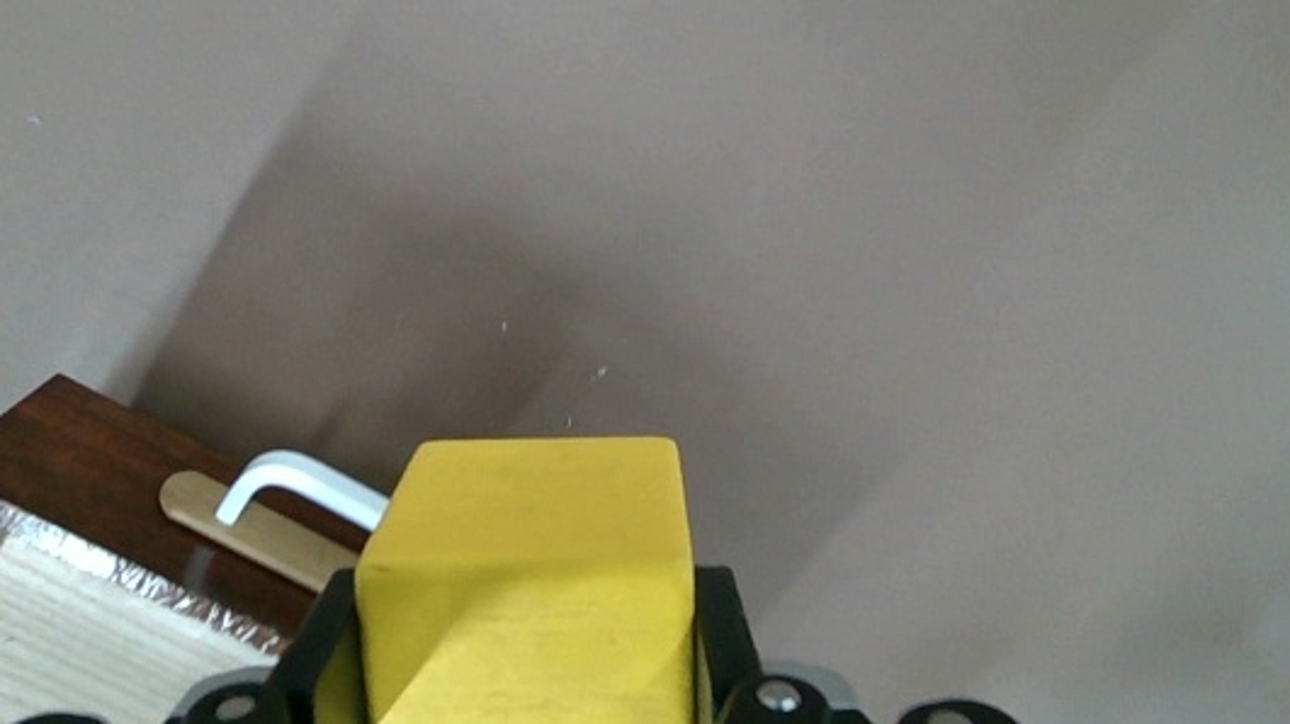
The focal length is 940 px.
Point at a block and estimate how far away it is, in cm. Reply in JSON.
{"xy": [523, 623], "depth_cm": 13.8}
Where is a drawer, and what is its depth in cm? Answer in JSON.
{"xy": [30, 645], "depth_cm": 36.9}
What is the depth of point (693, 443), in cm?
48.7
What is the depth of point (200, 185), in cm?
43.6
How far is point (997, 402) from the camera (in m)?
0.485
